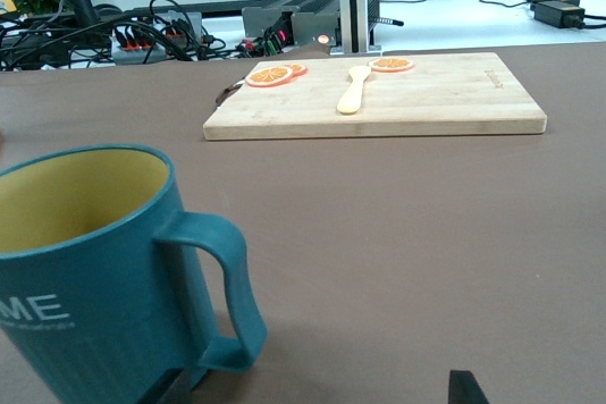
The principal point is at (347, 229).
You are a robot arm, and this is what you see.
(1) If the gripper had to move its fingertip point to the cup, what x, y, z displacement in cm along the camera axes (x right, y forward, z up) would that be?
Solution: (-7.4, -1.9, 4.5)
